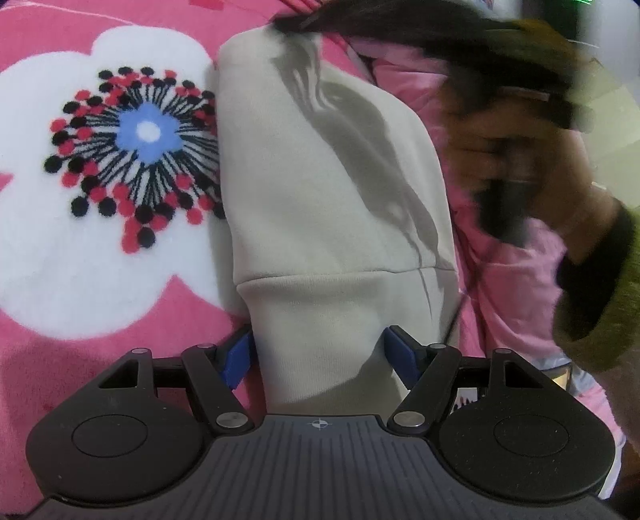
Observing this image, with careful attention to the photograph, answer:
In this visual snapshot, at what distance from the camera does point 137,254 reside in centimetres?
12.5

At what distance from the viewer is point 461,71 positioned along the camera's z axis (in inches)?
5.09

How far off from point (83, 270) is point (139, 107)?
107 mm

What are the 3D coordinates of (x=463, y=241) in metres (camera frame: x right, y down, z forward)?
(0.208, -0.033, 0.407)

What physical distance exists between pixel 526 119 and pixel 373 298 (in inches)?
5.37

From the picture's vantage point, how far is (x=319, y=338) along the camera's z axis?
0.137m

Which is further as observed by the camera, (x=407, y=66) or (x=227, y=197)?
(x=407, y=66)

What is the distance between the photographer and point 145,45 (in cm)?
15.5

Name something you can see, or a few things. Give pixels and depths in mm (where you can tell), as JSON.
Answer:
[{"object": "beige garment", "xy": [320, 192], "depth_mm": 160}, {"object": "pink flowered bedspread", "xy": [60, 280]}]

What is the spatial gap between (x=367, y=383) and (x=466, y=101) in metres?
0.166

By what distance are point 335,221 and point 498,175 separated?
10.9 cm

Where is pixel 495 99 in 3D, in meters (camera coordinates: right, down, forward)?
(0.098, -0.093, 0.131)

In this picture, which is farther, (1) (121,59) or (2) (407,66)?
(2) (407,66)

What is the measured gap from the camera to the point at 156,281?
0.421 ft

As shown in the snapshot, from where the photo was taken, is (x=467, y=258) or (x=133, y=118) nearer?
(x=133, y=118)

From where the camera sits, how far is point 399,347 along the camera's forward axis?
125mm

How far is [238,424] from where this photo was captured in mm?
61

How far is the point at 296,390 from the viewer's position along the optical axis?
13.2 centimetres
